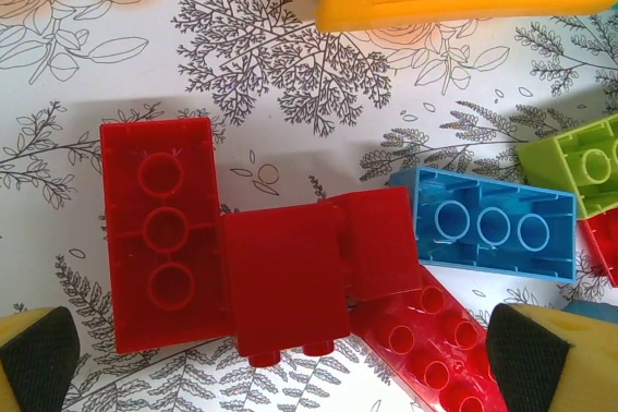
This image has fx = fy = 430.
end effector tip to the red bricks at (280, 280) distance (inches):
1
